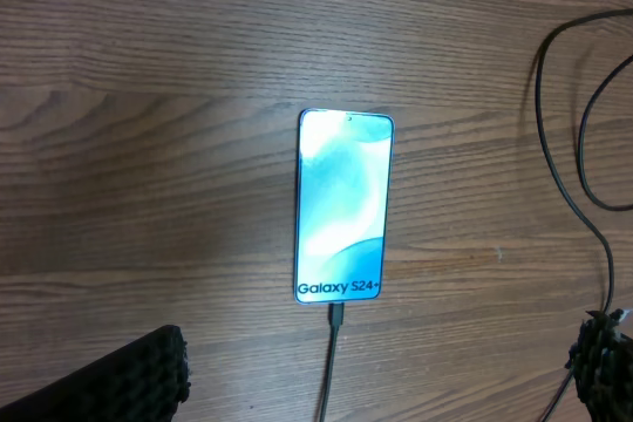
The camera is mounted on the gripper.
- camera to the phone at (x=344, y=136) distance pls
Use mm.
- The camera is separated from the phone at (x=344, y=136) by 298 millimetres.
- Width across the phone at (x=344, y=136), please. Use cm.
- The span of the phone at (x=344, y=136) from edge to edge is 7.4 centimetres.
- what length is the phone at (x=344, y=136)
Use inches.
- Taking its longest dimension, the phone at (x=344, y=136) measures about 6.2 inches.
